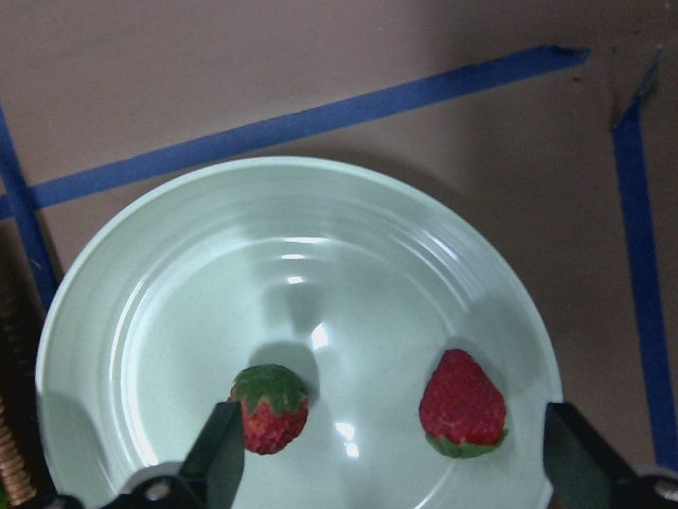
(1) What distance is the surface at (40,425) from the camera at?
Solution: Somewhere near 19.5 centimetres.
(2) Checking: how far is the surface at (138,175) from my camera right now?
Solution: 19.4 centimetres.
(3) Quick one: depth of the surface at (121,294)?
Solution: 19.3 centimetres or so.
